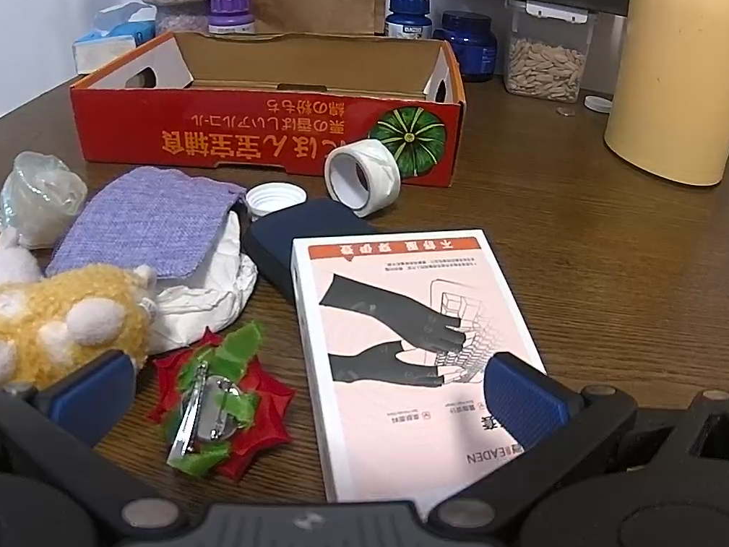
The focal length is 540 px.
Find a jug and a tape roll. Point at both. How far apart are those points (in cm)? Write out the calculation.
Jug: at (688, 41), depth ~ 36.9 cm
Tape roll: at (375, 181), depth ~ 34.7 cm
Gap in the image plane ~ 32.4 cm
Depth gap = 36.9 - 34.7 = 2.2 cm
Straight-line distance = sqrt(gap in the image plane**2 + depth gap**2) = sqrt(32.4**2 + 2.2**2) = 32.5 cm
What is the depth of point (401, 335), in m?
0.212
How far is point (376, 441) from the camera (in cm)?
18.0
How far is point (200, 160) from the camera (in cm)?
43.6
